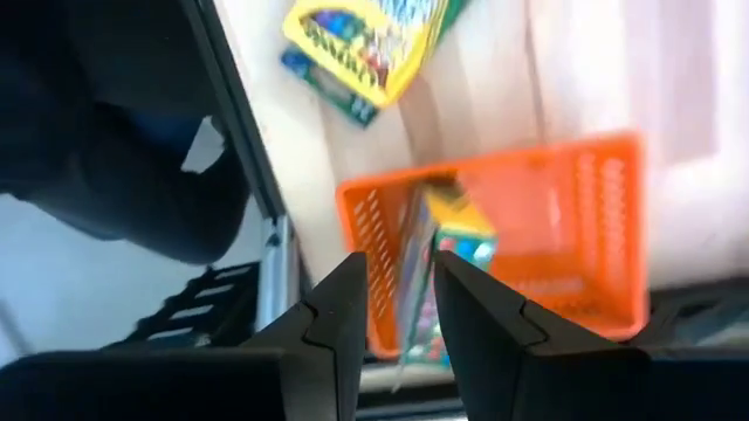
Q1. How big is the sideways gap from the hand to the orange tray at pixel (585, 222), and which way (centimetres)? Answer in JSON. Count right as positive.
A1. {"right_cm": 12}

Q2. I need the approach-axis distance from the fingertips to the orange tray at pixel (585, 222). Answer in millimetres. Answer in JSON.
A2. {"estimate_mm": 123}

